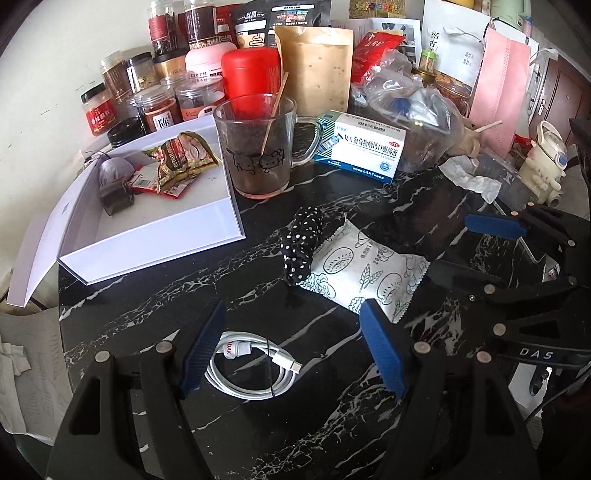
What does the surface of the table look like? It is black with white, marble-like veins running across it.
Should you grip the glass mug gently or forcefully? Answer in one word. Gently
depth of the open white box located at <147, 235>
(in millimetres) Approx. 188 mm
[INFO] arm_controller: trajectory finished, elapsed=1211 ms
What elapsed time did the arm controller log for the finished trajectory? The logged elapsed time was 1211 ms.
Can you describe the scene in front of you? I see a cluttered dark tabletop with a coiled white cable and a white printed packet near the middle. Behind them are an open white box, a glass mug, jars, pouches and bags. Black gripper parts with blue pads reach in from the edges of the view.
